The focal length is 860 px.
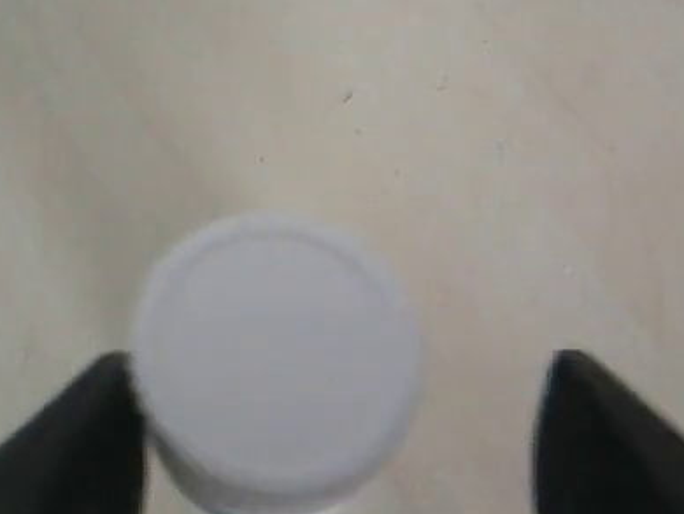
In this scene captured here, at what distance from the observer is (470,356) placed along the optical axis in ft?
0.555

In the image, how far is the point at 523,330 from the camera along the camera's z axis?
0.170 m

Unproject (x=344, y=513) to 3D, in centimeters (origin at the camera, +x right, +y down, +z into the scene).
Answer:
(0.1, 4.6, 16.1)

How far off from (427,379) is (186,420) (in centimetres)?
7.3

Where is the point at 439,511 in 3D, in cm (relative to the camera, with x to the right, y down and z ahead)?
(1.7, 4.5, 15.8)

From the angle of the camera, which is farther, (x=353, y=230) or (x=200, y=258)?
(x=353, y=230)

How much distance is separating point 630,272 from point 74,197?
119mm

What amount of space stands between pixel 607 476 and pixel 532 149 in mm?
108

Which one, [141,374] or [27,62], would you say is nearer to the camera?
[141,374]

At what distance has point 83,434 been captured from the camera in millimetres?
93

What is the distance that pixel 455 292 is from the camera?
0.574 ft

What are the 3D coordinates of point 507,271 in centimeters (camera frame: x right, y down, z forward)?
(3.4, 0.3, 17.6)

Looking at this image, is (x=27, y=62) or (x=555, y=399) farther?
(x=27, y=62)

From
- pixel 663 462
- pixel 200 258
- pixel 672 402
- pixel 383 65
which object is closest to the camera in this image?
pixel 663 462

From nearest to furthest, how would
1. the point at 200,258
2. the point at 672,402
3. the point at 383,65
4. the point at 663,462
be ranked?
the point at 663,462 → the point at 200,258 → the point at 672,402 → the point at 383,65

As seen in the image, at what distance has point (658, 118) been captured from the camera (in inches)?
7.36

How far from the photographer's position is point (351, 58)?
0.200 meters

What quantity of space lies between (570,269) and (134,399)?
0.101 m

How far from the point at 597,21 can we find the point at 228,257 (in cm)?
12.6

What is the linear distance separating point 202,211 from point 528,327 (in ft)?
0.238

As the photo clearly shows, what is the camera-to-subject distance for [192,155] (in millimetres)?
193

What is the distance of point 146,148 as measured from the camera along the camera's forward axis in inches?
7.68

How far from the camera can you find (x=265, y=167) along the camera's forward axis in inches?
7.49
